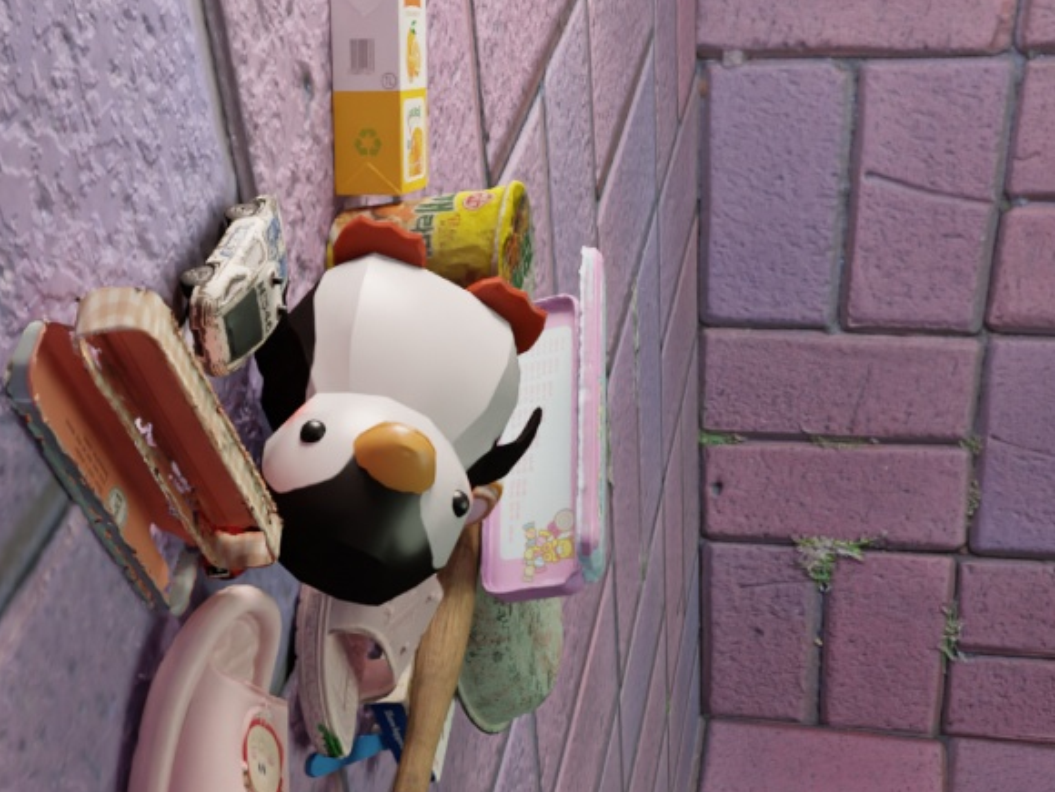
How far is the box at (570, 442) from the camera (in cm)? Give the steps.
Opposite edges: (581, 249), (581, 590)
Actual size across the view ≈ 22.4 cm
Size in pixels = 590 - 249 = 341 px
Focal length ≈ 1670 px
Distance = focal length * actual size / size in pixels = 1670 * 22.4 / 341 = 109.7 cm
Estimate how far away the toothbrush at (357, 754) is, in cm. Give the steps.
Opposite edges: (305, 772), (384, 739)
Actual size across the view ≈ 5.5 cm
Size in pixels = sqrt((384 - 305)^2 + (772 - 739)^2) = 86 px
Distance = focal length * actual size / size in pixels = 1670 * 5.5 / 86 = 106.8 cm
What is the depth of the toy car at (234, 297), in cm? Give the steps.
Opposite edges: (228, 209), (245, 366)
Actual size across the view ≈ 7.4 cm
Size in pixels = sqrt((245 - 228)^2 + (366 - 209)^2) = 158 px
Distance = focal length * actual size / size in pixels = 1670 * 7.4 / 158 = 78.2 cm
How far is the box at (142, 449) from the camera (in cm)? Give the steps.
Opposite edges: (86, 293), (243, 571)
Actual size across the view ≈ 13.1 cm
Size in pixels = sqrt((243 - 86)^2 + (571 - 293)^2) = 319 px
Distance = focal length * actual size / size in pixels = 1670 * 13.1 / 319 = 68.6 cm
